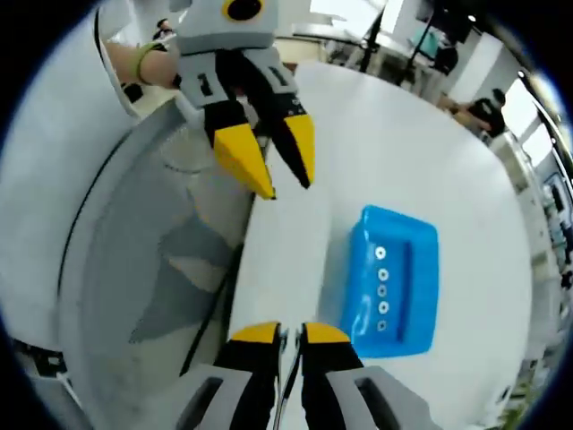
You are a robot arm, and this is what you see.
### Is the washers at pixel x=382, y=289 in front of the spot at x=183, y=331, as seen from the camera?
no

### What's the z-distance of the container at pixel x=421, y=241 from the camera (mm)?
227mm

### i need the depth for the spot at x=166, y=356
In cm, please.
16cm

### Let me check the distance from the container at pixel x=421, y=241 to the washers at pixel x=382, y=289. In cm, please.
9cm

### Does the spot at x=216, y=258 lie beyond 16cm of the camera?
yes

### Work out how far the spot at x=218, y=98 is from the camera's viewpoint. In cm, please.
9cm

